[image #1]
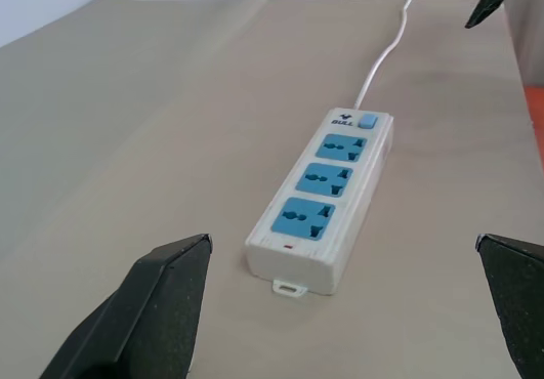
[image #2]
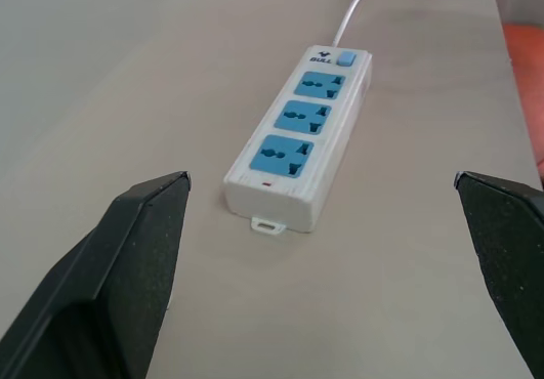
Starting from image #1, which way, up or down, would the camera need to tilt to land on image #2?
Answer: down
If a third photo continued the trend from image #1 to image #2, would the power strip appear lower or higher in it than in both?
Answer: higher
